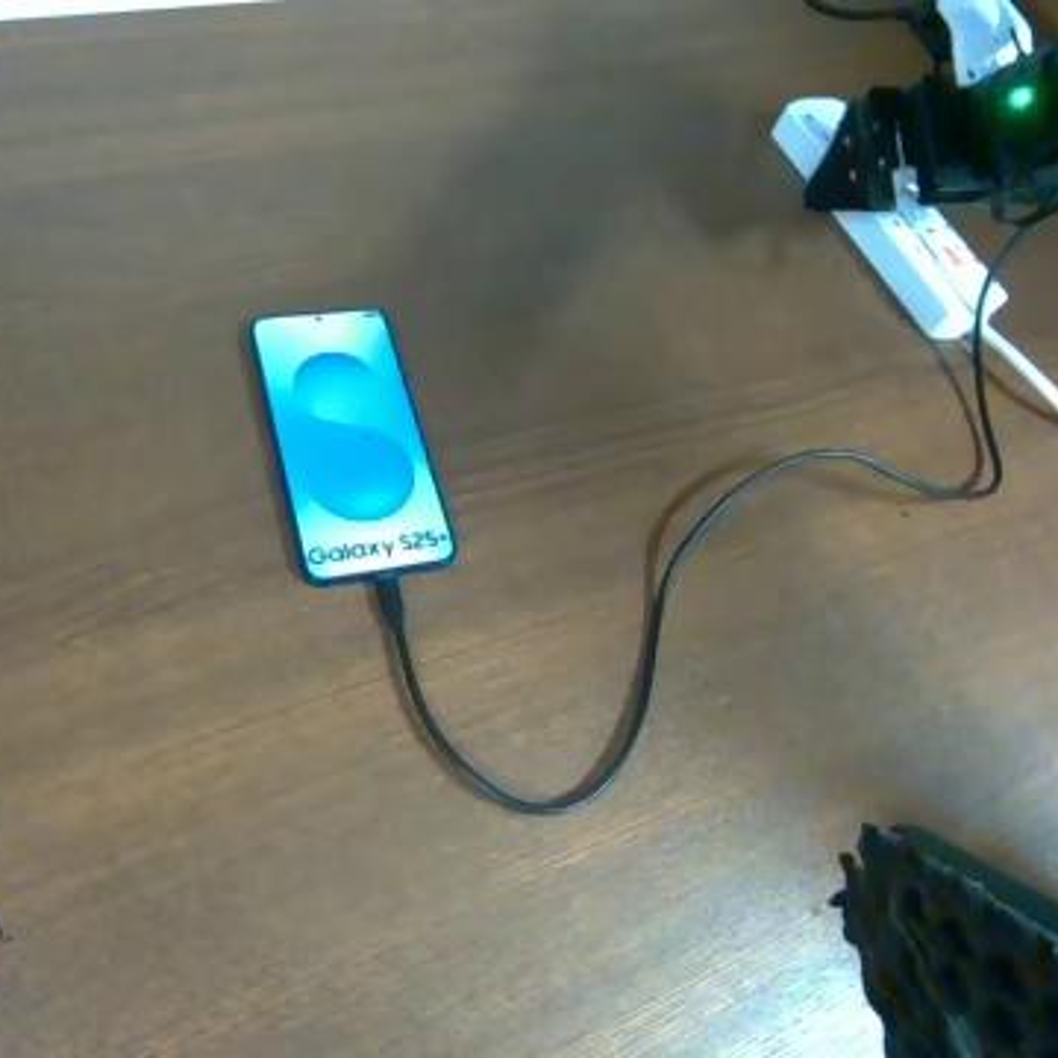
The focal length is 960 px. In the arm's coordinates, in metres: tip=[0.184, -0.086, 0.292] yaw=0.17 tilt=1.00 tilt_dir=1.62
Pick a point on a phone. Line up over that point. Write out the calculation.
Phone: pixel (345, 442)
Where the gripper would land: (266, 1034)
Error right in the image: about 0.014 m
Error up in the image: about 0.266 m
Image right, in the arm's axes = (cos(yaw), sin(yaw)) = (cos(0.17), sin(0.17)) = (0.986, 0.169)
Image up, in the arm's axes = (-sin(yaw), cos(yaw)) = (-0.169, 0.986)
Move = error right * image right + error up * image up = 0.014 * (0.986, 0.169) + 0.266 * (-0.169, 0.986) = (-0.031, 0.265) m
Target = tip + move = (0.184, -0.086) + (-0.031, 0.265) = (0.153, 0.179) m
Distance to move = sqrt((-0.031)^2 + 0.265^2) = 0.267 m
Lined up before moving (within 0.02 m)? 0.267 >= 0.02, so no
